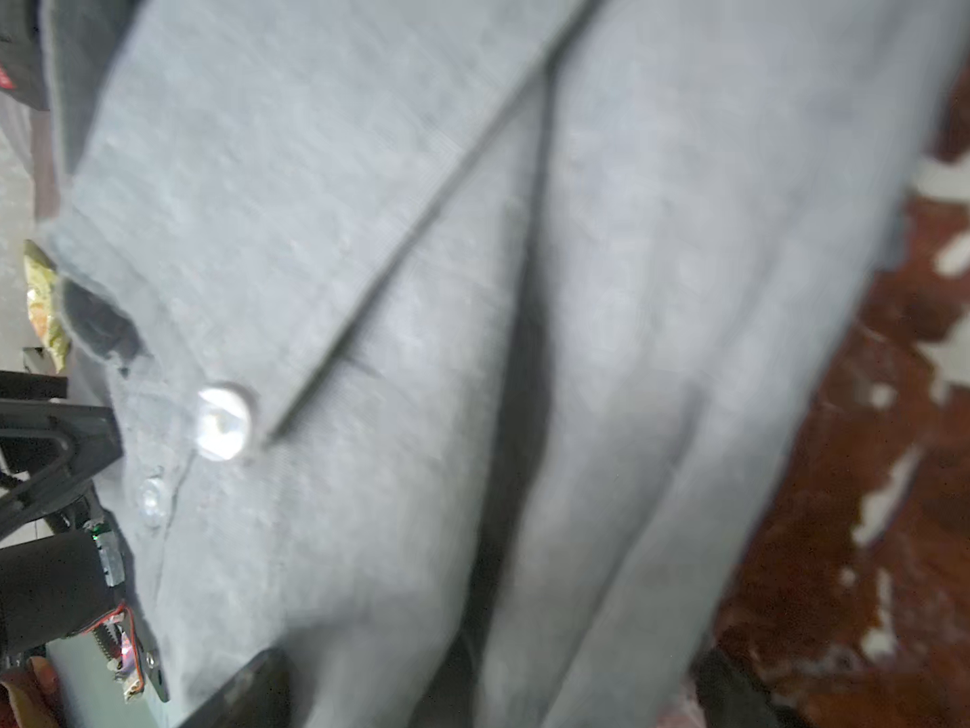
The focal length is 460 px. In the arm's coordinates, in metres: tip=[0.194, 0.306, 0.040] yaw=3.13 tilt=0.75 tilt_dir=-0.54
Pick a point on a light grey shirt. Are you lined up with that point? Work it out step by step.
Light grey shirt: pixel (507, 235)
Spot straight below the gripper: (554, 609)
Error right in the image ≈ 0.014 m, after correcting for the viewing angle (in raw pixels, the point is left of the landing spot)
Error up in the image ≈ 0.077 m
Image right, in the arm's axes = (cos(yaw), sin(yaw)) = (cos(3.13), sin(3.13)) = (-1.000, 0.012)
Image up, in the arm's axes = (-sin(yaw), cos(yaw)) = (-0.012, -1.000)
Move = error right × image right + error up × image up = 0.014 × (-1.000, 0.012) + 0.077 × (-0.012, -1.000) = (-0.015, -0.077) m
New position = tip + move = (0.194, 0.306) + (-0.015, -0.077) = (0.179, 0.229) m
Length of the move = √((-0.015)² + (-0.077)²) = 0.078 m
Lined up (within 0.02 m)? 0.078 ≥ 0.02, so no
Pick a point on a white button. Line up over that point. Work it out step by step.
White button: pixel (223, 425)
Spot straight below the gripper: (554, 609)
Error right in the image ≈ -0.032 m
Error up in the image ≈ 0.049 m
Image right, in the arm's axes = (cos(yaw), sin(yaw)) = (cos(3.13), sin(3.13)) = (-1.000, 0.012)
Image up, in the arm's axes = (-sin(yaw), cos(yaw)) = (-0.012, -1.000)
Move = error right × image right + error up × image up = -0.032 × (-1.000, 0.012) + 0.049 × (-0.012, -1.000) = (0.031, -0.049) m
New position = tip + move = (0.194, 0.306) + (0.031, -0.049) = (0.225, 0.257) m
Length of the move = √(0.031² + (-0.049)²) = 0.058 m
Lined up before the move (within 0.02 m)? 0.058 ≥ 0.02, so no
